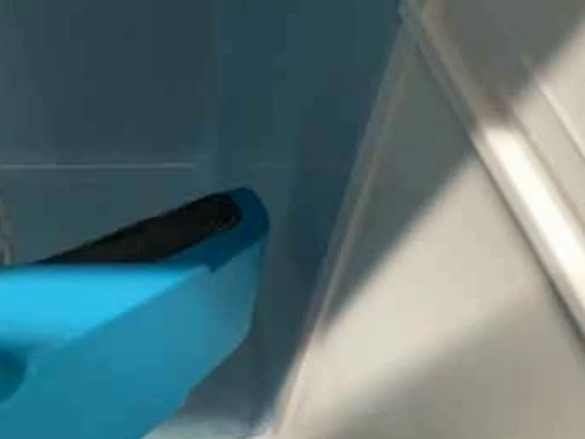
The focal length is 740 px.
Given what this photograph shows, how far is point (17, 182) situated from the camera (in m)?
0.294

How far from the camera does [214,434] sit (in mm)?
250

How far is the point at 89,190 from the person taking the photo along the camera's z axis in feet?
0.977

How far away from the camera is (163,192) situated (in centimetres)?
30.3

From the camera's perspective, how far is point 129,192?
0.300 m
